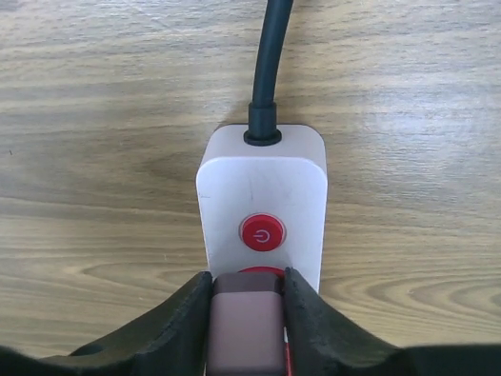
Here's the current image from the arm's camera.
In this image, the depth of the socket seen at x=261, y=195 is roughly 0.13 metres.
